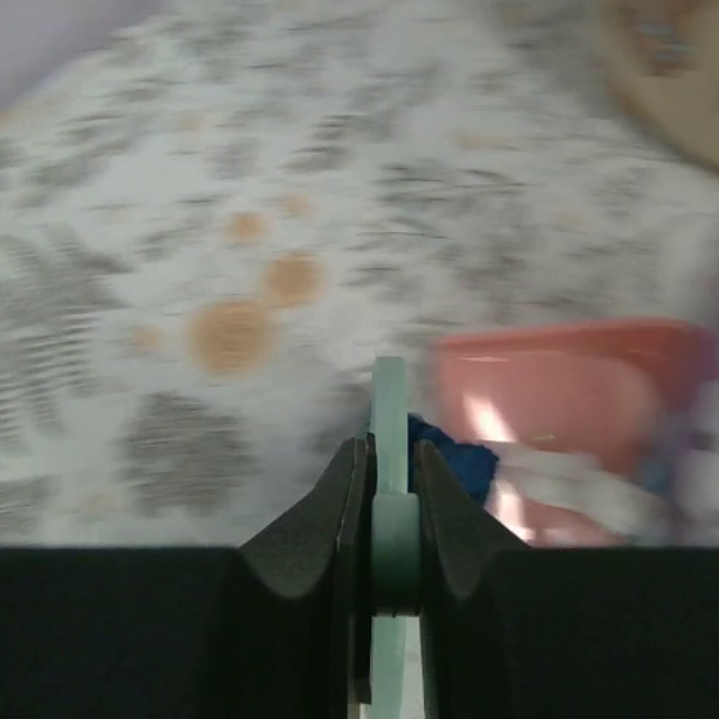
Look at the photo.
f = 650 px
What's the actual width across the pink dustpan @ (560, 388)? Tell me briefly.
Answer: Something like 5.7 centimeters.
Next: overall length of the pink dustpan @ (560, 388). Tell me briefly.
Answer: around 10.7 centimeters
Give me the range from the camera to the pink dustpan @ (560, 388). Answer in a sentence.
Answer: It's roughly 29.3 centimeters from the lens.
